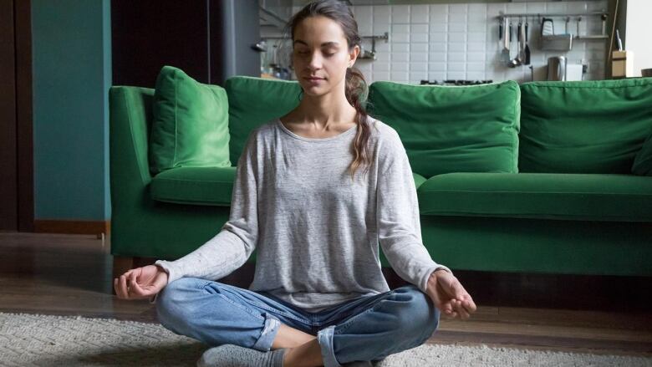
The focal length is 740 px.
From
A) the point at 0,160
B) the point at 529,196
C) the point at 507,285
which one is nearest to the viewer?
the point at 529,196

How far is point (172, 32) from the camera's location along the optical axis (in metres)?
4.39

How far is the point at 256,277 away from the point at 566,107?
1684 millimetres

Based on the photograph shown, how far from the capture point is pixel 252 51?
477 centimetres

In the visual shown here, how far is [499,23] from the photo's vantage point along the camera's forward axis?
6.12m

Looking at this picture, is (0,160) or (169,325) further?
(0,160)

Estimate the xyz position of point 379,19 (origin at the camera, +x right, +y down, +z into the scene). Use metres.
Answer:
(0.45, -1.39, 6.30)

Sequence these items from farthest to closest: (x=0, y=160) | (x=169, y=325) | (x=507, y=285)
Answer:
(x=0, y=160) > (x=507, y=285) > (x=169, y=325)

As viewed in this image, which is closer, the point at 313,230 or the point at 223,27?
the point at 313,230

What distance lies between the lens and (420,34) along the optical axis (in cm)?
625

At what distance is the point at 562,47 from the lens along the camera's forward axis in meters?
5.93

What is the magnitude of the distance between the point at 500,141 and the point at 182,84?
122 cm

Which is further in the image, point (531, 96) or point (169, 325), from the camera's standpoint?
point (531, 96)

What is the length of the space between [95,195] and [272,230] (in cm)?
288

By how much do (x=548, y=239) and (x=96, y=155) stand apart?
2767 mm

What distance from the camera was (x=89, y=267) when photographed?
315cm

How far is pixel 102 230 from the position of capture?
13.8 feet

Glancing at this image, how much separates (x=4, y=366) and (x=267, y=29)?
4.96 meters

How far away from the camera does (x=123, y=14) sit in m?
4.39

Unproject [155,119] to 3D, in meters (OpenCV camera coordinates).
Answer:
(-0.63, -0.23, 2.74)

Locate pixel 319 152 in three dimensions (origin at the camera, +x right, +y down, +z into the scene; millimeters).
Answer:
(-14, -68, 1628)

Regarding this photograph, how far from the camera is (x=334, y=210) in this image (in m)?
1.60

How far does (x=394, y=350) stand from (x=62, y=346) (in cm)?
91
